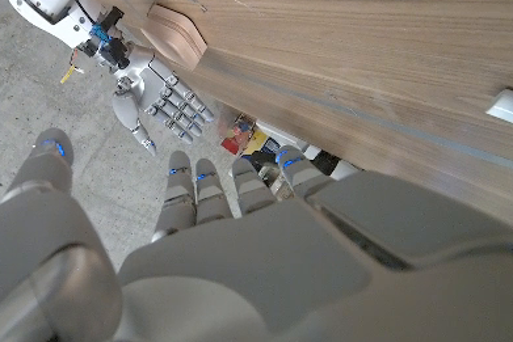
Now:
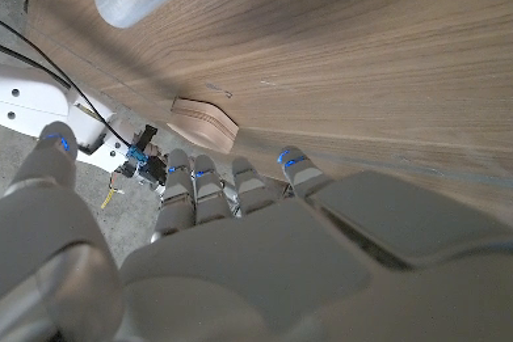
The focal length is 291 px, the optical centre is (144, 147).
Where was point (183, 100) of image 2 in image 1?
[160, 7]
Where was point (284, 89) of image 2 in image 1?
[252, 12]
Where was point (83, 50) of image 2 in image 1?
out of view
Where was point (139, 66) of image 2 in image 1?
out of view
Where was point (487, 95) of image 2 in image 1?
[397, 45]
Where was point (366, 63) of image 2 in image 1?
out of view
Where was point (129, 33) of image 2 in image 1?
out of view
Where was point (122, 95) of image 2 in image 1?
out of view
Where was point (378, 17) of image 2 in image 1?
out of view
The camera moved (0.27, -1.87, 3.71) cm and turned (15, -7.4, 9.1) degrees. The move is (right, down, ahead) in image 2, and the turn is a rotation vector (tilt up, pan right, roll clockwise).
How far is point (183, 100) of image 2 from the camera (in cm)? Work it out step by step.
In image 1: (160, 7)
Lens distortion: small, but non-square pixels can throw off triangulation
Estimated depth ≈ 51.0 cm
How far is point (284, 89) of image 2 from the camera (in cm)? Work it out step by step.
In image 1: (252, 12)
Lens distortion: small, but non-square pixels can throw off triangulation
Estimated depth ≈ 31.8 cm
